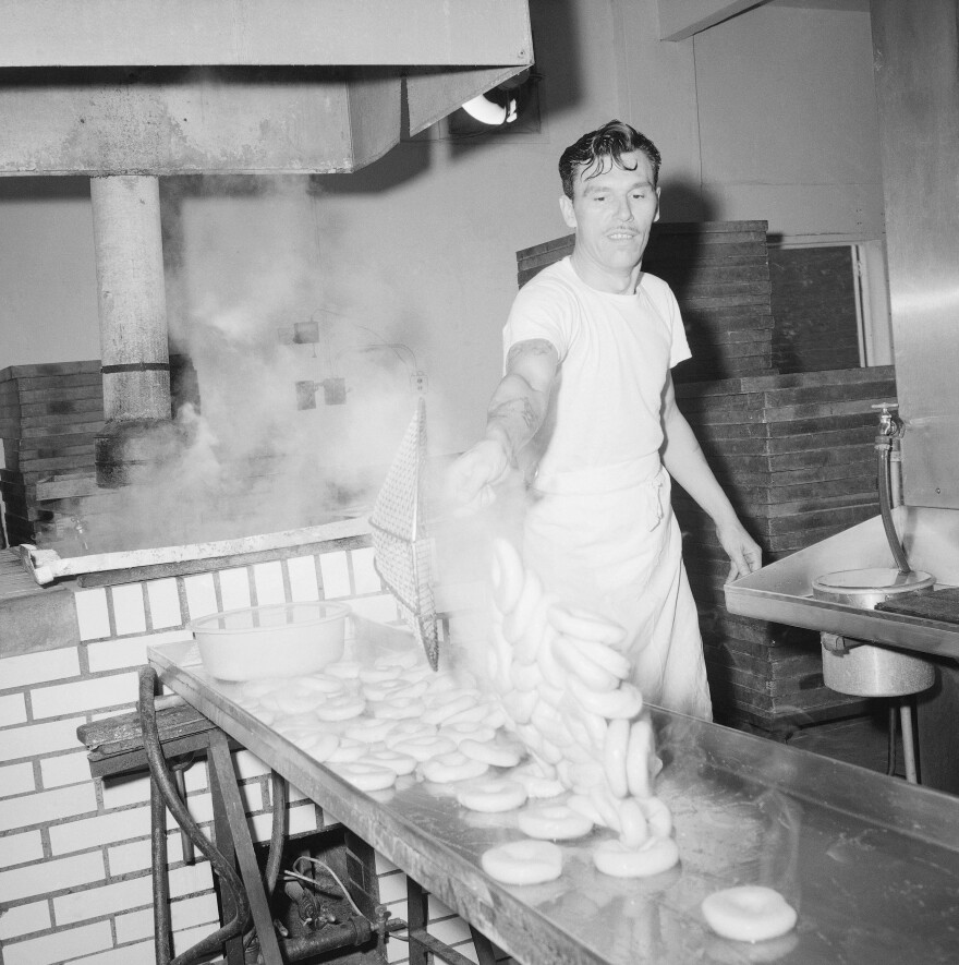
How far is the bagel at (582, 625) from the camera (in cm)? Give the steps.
Edge pixels: (550, 616), (624, 640)
Actual size ≈ 9.9 cm
Apparent size = √((624 - 550)² + (640 - 616)²) = 78 px
Focal length ≈ 1020 px
Depth = focal length · actual size / apparent size = 1020 · 9.9 / 78 = 129.5 cm
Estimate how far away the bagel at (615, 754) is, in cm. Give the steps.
Edge pixels: (618, 719), (615, 797)
Actual size ≈ 9.3 cm
Apparent size = √((618 - 615)² + (797 - 719)²) = 78 px
Depth = focal length · actual size / apparent size = 1020 · 9.3 / 78 = 121.6 cm
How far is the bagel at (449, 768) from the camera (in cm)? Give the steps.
Edge pixels: (422, 777), (486, 764)
Actual size ≈ 9.2 cm
Apparent size = √((486 - 422)² + (777 - 764)²) = 65 px
Depth = focal length · actual size / apparent size = 1020 · 9.2 / 65 = 144.4 cm
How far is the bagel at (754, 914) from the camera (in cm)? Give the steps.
Edge pixels: (706, 923), (793, 908)
Actual size ≈ 8.4 cm
Apparent size = √((793 - 706)² + (923 - 908)²) = 88 px
Depth = focal length · actual size / apparent size = 1020 · 8.4 / 88 = 97.4 cm
